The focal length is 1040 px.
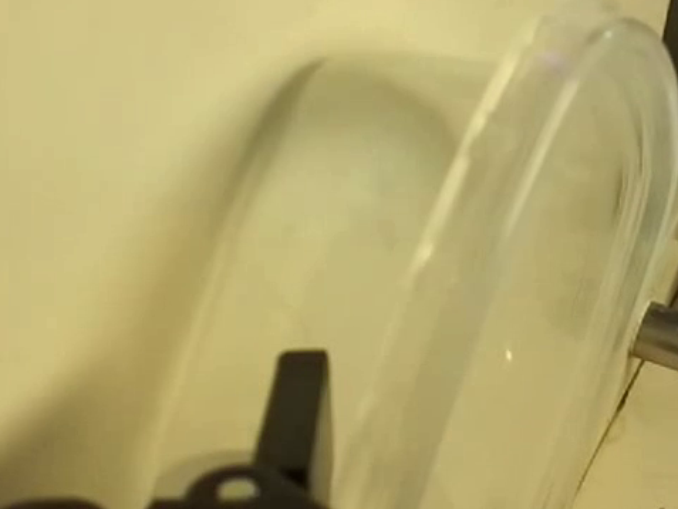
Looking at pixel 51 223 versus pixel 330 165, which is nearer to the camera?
pixel 51 223

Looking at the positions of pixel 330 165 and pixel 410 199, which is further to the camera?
pixel 410 199

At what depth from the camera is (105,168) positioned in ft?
0.533

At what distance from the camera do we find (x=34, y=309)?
0.158m

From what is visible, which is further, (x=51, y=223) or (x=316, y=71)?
(x=316, y=71)

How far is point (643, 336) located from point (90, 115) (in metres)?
0.625

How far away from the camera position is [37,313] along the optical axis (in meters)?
0.159

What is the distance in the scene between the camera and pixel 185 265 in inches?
7.42

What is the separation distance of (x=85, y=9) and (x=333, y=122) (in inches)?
3.14

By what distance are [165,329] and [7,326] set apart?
3.9cm

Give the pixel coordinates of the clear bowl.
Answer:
(482,252)

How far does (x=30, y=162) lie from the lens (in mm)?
149

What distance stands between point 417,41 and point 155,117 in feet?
0.306

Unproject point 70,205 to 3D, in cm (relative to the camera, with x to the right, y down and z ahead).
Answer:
(-3.9, -0.7, 15.8)

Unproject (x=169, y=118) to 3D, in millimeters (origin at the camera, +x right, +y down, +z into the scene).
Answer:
(-27, -22, 172)

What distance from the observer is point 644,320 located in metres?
0.723

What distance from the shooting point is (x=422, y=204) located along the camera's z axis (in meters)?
0.277

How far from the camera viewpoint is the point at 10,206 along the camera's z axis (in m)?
0.148
